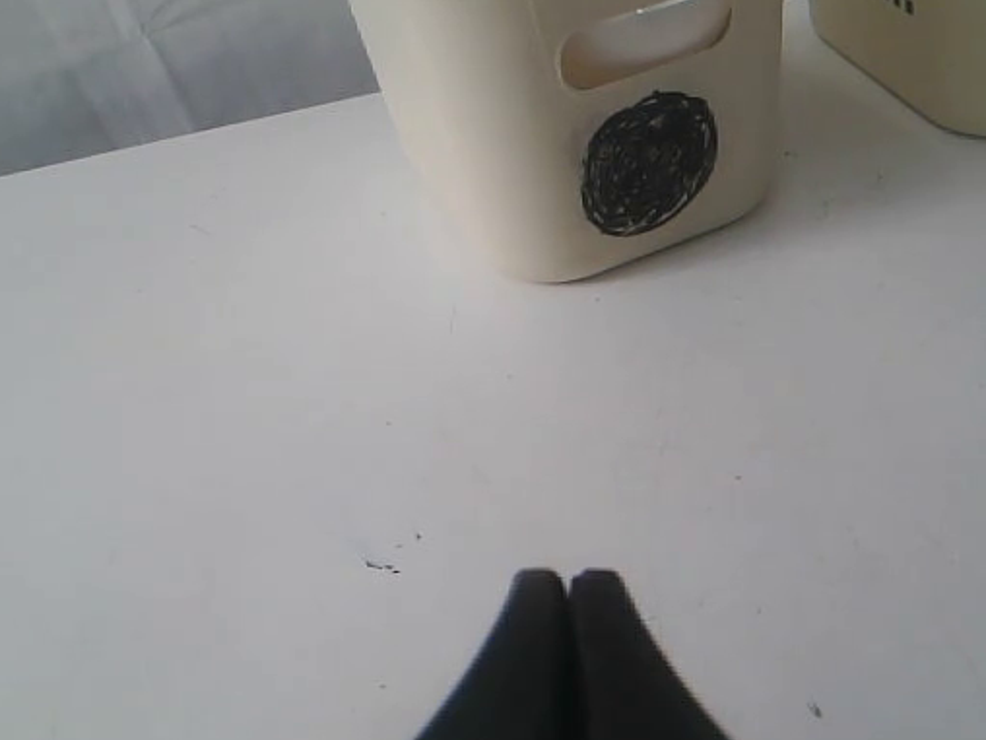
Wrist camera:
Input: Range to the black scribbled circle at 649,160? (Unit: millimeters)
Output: 420
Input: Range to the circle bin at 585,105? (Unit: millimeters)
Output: 391
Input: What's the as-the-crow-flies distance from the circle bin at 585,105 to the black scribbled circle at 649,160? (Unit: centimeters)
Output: 4.3
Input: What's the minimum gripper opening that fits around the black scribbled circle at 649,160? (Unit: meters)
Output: 0.068
